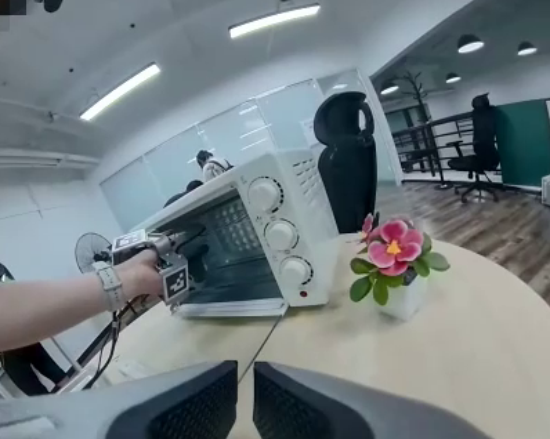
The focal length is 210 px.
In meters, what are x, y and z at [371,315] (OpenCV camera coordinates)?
(0.149, 0.139, 0.284)

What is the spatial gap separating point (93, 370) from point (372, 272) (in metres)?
0.654

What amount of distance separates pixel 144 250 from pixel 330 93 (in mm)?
4243

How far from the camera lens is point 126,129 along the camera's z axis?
3.263 m

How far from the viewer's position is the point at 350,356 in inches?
8.91

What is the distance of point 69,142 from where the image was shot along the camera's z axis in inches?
109.78

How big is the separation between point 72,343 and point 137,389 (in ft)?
10.991

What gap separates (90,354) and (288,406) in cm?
343.2

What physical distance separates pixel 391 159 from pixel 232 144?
117.92 inches

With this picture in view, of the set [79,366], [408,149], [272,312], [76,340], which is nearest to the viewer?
[272,312]

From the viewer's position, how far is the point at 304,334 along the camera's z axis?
0.292 metres

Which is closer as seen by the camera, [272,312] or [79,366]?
[272,312]

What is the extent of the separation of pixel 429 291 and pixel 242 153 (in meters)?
3.642

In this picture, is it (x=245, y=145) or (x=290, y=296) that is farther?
(x=245, y=145)

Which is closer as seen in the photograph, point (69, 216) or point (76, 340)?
point (76, 340)

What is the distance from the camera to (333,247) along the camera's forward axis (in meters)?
0.428

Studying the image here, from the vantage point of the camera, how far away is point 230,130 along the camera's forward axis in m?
3.535

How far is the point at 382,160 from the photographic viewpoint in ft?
12.890

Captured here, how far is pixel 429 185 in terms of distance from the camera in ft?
10.887

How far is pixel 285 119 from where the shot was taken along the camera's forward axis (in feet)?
11.820

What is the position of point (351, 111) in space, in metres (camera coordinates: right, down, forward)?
(0.272, -0.386, 0.713)

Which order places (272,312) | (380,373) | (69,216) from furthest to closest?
1. (69,216)
2. (272,312)
3. (380,373)

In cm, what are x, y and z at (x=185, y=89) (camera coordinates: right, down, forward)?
(-148.1, -237.0, 331.1)
